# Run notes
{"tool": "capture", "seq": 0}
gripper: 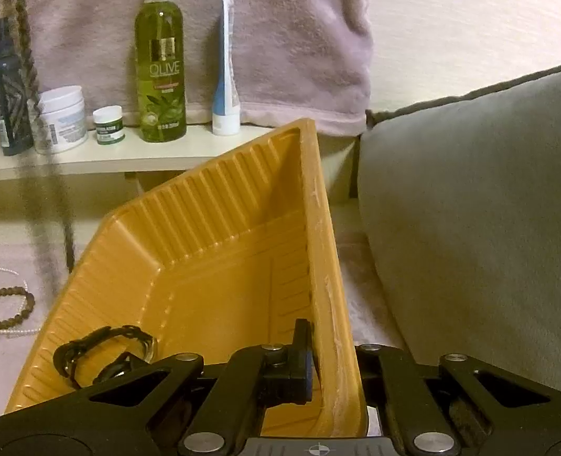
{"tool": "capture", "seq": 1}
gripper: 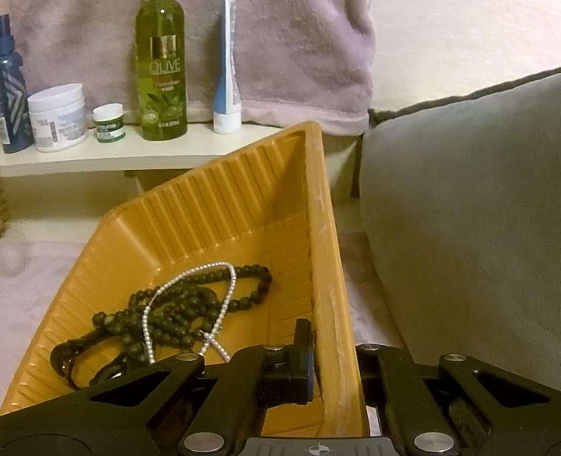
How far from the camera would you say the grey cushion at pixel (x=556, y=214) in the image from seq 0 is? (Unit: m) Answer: approximately 0.168 metres
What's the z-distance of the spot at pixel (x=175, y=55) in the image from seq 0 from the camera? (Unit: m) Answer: approximately 0.333 metres
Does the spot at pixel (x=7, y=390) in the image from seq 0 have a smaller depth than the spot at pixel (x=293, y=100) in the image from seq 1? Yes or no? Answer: yes
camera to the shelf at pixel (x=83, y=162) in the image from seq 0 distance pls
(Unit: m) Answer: approximately 0.339 metres
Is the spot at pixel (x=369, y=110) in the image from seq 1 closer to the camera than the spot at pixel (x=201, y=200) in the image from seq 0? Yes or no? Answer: no
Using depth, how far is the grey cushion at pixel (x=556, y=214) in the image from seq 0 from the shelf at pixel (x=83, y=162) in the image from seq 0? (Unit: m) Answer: approximately 0.372 metres
